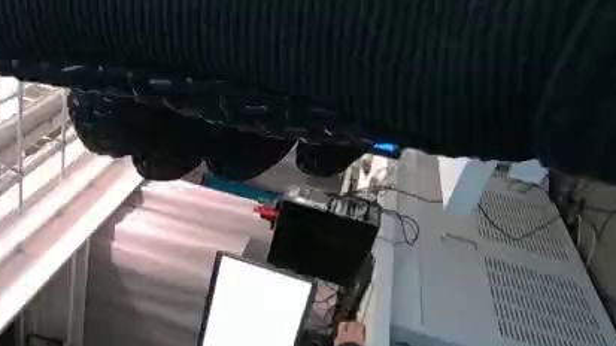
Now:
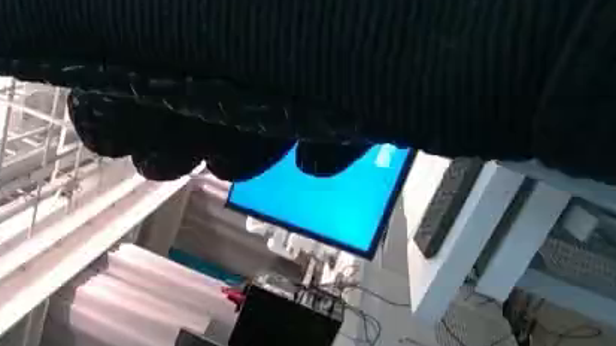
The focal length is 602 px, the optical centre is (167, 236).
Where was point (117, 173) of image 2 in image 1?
hidden
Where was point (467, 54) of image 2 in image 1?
on the gripper
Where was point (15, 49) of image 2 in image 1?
on the gripper
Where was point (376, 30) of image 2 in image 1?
on the gripper
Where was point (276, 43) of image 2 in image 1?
on the gripper
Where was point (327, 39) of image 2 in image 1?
on the gripper
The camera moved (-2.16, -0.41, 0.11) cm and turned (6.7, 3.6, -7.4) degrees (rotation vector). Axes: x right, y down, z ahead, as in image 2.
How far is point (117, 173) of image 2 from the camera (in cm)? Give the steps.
Same point in image 1: hidden, so can't triangulate
Estimated depth ≈ 455.9 cm
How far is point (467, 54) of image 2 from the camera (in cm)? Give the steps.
Same point in image 1: it moves with the camera, so can't triangulate
Estimated depth ≈ 5.3 cm
